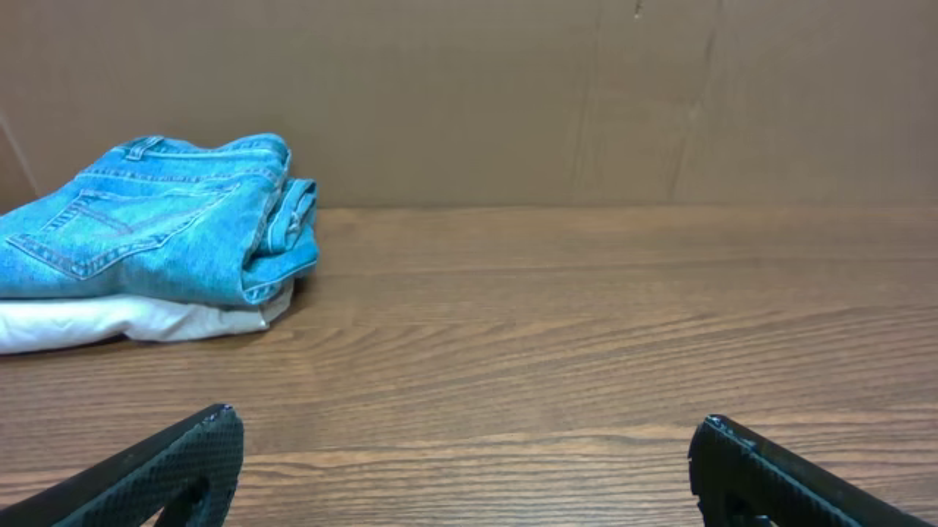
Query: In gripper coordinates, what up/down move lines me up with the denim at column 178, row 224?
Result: Down 6.2 cm
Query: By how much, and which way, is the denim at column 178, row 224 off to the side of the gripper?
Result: Left 22.8 cm
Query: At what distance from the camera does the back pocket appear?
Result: 38.8 cm
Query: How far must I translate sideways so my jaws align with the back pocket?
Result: Left 29.5 cm
